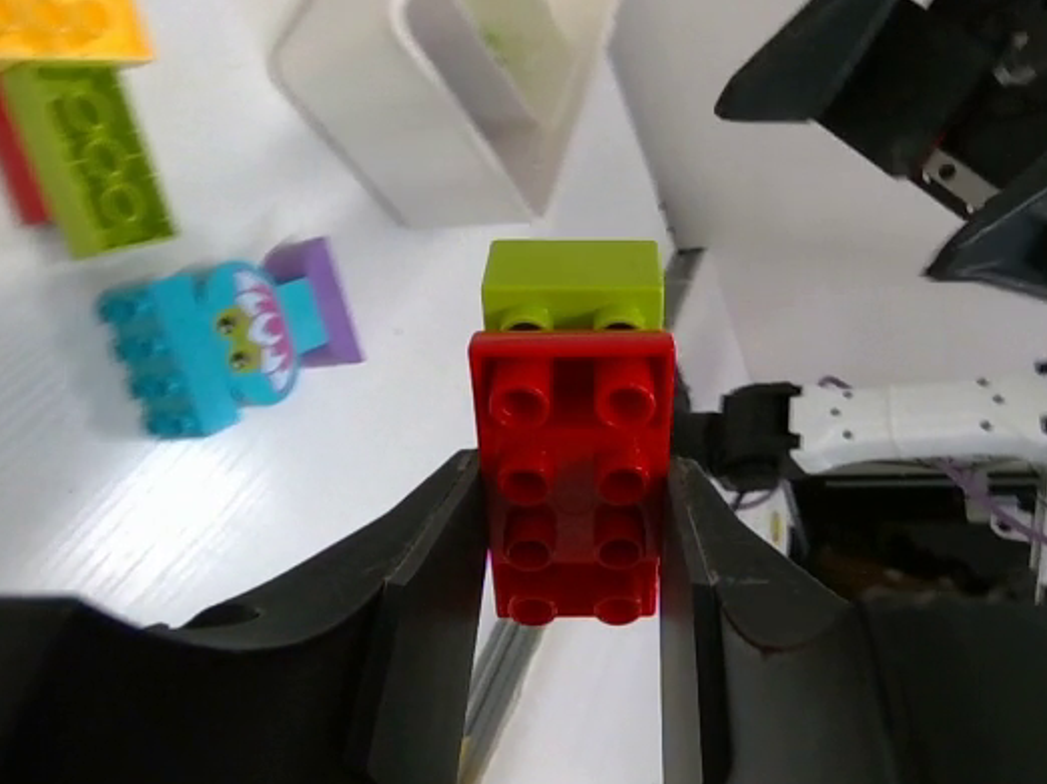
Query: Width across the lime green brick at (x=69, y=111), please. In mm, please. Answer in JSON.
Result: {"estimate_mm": 36}
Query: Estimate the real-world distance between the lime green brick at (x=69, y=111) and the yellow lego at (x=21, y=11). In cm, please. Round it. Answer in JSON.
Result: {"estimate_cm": 3}
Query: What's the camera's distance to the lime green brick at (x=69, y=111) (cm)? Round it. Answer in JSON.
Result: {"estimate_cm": 26}
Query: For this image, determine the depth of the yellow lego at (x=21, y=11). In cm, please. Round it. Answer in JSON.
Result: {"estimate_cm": 25}
